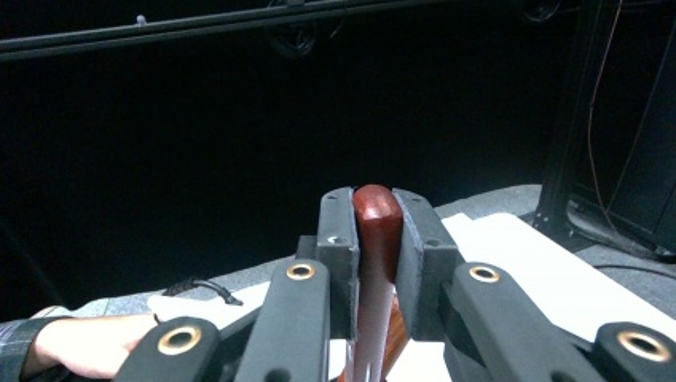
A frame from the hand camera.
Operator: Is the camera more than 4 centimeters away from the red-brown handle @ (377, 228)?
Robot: yes
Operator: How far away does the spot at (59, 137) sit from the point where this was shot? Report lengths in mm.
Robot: 873 millimeters
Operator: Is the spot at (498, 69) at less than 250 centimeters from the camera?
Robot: yes
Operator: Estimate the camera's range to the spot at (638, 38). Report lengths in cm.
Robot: 110.4 centimeters
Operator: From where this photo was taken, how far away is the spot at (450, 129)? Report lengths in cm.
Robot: 123.3 centimeters
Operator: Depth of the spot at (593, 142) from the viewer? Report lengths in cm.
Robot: 132.1 centimeters
